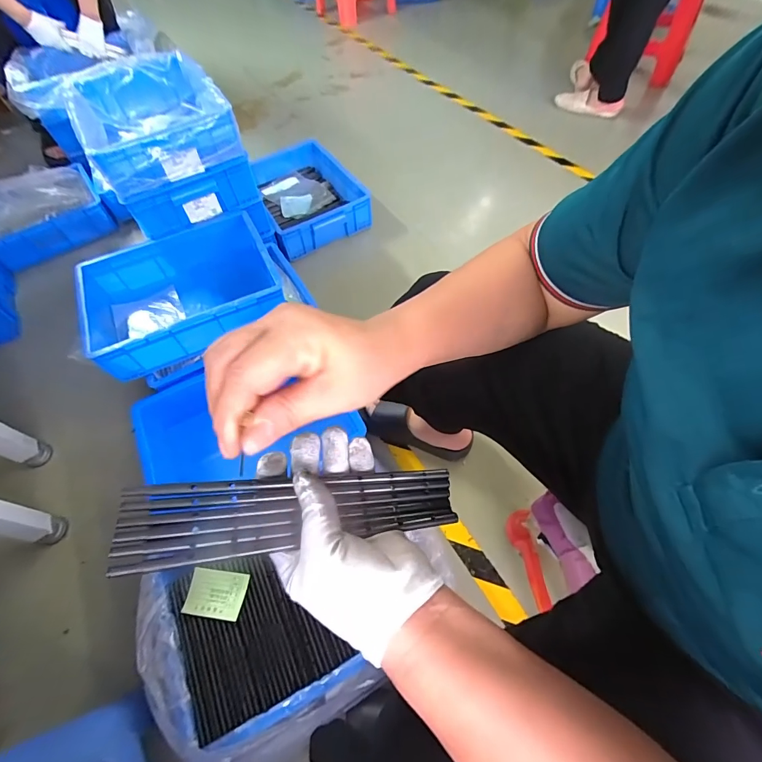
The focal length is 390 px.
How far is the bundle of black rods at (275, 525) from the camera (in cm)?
26.7
